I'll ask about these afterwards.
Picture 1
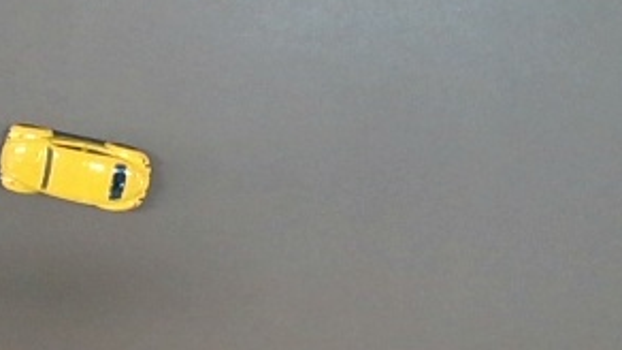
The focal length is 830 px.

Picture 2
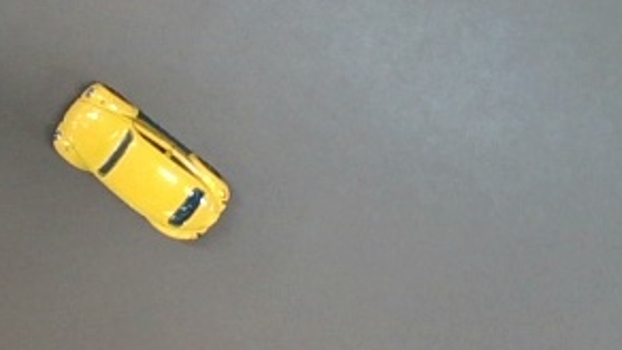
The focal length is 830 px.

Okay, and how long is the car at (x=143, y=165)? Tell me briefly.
Looks like 10.2 centimeters.
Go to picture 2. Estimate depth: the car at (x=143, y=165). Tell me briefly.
The camera is 44.3 centimeters from the car at (x=143, y=165).
